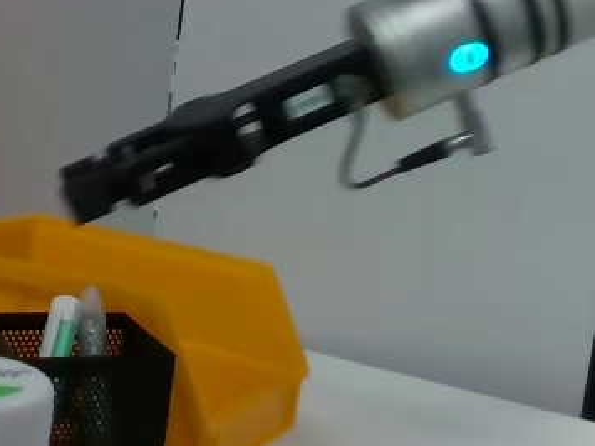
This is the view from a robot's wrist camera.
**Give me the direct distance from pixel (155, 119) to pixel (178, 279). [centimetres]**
around 29.2 centimetres

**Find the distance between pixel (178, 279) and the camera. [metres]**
around 0.651 metres

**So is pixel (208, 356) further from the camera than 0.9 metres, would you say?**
no

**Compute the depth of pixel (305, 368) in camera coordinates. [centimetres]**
around 63.0 centimetres

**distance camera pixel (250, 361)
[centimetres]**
around 63.7 centimetres

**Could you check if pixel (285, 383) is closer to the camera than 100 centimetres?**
yes

